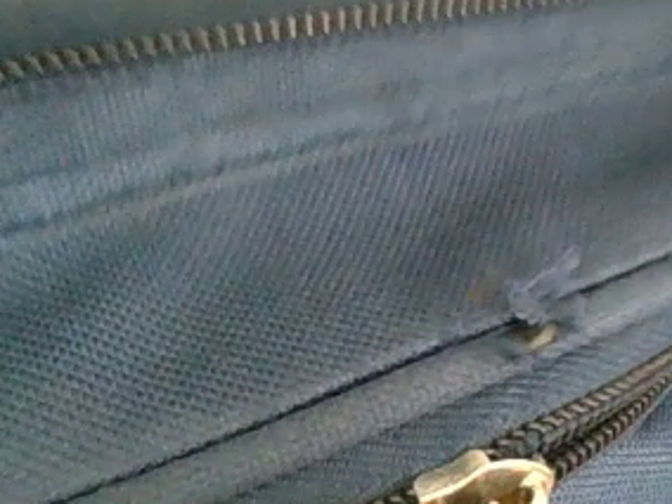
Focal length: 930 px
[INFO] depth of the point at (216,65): 9 cm
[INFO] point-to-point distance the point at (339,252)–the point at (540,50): 3 cm
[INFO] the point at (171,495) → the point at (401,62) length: 5 cm
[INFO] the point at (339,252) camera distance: 9 cm
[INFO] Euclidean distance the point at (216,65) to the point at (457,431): 4 cm
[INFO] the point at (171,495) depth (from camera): 8 cm
